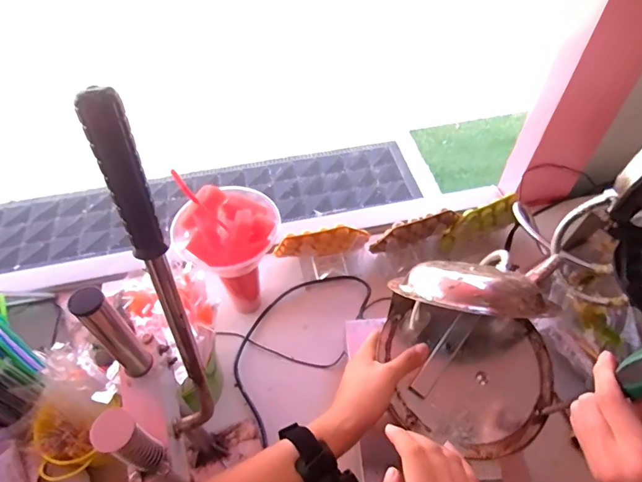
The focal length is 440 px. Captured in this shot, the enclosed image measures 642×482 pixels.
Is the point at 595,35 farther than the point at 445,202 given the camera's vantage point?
No

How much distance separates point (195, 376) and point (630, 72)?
2.734 ft

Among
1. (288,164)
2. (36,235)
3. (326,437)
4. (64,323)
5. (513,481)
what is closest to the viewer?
(326,437)

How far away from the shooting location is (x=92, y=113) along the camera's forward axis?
0.249m

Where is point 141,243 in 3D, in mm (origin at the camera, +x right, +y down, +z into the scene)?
(-123, 2, 299)

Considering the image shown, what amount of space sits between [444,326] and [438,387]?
0.069 m

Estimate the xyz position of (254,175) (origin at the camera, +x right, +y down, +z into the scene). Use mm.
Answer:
(-369, -365, 2409)

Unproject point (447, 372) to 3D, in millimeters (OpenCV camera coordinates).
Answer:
(143, 148, 491)

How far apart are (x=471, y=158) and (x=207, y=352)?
2324 mm

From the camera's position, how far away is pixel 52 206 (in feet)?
7.337

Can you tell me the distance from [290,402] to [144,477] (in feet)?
1.332

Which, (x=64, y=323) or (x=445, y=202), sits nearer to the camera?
(x=64, y=323)

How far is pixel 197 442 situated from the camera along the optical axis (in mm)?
664

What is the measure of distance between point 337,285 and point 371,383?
41.2 centimetres

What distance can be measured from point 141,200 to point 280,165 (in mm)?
2248

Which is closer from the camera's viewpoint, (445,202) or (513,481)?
(513,481)

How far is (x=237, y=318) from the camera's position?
0.811m

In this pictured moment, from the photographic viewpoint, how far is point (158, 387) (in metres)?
0.420

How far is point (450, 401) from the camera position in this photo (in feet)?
1.573

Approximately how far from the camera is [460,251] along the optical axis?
87.2cm

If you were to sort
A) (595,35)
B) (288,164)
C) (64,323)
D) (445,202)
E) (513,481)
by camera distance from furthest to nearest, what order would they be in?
(288,164), (445,202), (64,323), (595,35), (513,481)

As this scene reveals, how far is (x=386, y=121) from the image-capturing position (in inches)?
104.79

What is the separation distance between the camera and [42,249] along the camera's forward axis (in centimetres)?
210.8
